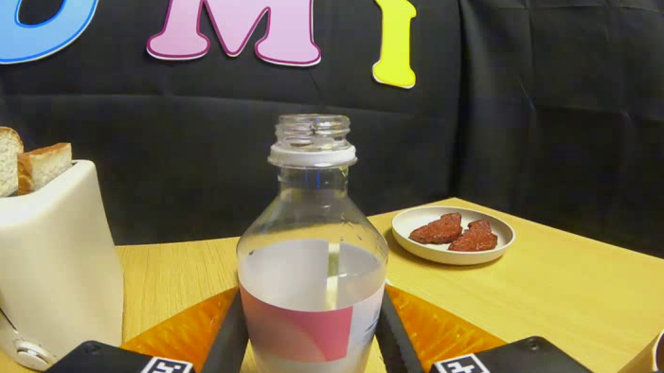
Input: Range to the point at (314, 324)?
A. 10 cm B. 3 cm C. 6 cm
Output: A
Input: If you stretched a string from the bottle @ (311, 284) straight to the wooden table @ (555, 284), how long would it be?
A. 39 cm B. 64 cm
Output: A
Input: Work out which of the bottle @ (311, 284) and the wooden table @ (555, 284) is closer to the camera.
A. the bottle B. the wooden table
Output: A
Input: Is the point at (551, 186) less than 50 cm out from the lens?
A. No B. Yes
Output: A
